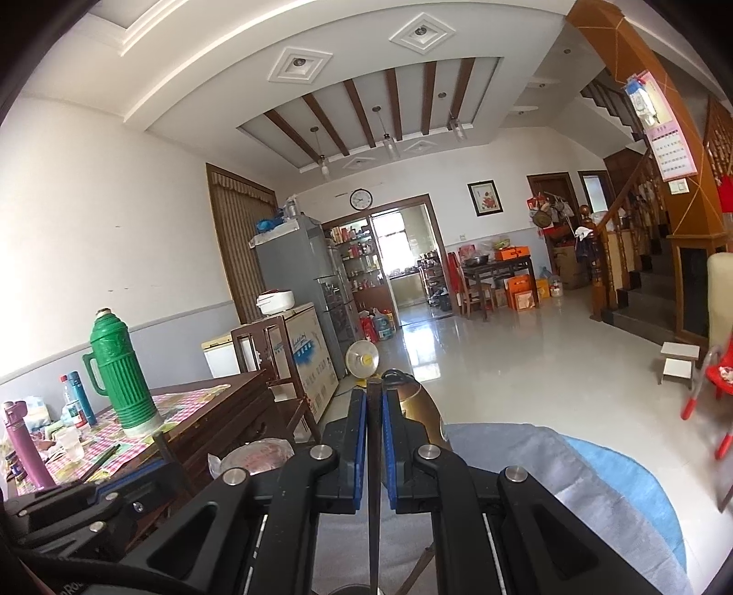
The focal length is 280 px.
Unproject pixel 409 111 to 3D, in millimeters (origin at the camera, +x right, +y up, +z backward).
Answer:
(469, 2554, -2675)

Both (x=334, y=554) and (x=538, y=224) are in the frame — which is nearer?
(x=334, y=554)

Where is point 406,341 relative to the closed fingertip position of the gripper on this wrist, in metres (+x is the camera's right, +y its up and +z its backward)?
(0.484, -0.215, -3.683)

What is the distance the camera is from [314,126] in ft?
8.408

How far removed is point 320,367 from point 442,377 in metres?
1.073

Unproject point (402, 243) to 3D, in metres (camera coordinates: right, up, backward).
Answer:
(0.537, 1.355, -4.653)

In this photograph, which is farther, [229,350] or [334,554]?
[229,350]

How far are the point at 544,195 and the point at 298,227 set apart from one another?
4.112m

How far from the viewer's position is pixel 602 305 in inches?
88.62

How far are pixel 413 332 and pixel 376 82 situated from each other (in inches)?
130.51

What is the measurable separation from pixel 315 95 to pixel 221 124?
91.5cm

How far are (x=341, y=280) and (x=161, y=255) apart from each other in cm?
255.9

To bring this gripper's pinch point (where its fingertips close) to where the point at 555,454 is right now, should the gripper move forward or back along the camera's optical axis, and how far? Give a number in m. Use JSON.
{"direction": "forward", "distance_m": 0.283}

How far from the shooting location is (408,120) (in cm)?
290.8

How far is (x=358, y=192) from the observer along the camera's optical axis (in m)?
4.317

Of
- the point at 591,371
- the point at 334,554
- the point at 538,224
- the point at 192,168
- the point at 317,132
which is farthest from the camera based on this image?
the point at 538,224

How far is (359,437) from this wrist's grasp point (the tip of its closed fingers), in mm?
41

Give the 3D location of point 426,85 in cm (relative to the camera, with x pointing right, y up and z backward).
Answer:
(57.6, 245.3, -209.1)

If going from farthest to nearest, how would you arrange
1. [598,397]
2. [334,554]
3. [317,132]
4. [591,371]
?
[317,132], [591,371], [598,397], [334,554]

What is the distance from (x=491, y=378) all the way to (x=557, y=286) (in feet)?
8.953

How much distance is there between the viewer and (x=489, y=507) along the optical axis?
0.212 feet

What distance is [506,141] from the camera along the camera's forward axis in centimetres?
368.5

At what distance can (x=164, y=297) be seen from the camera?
1.562m

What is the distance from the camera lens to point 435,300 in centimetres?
481.5

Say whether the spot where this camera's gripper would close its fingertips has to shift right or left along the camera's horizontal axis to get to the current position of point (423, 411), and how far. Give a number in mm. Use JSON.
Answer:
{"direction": "right", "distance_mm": 90}

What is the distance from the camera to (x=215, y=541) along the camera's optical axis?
0.042 meters

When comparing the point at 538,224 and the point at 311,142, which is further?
the point at 538,224
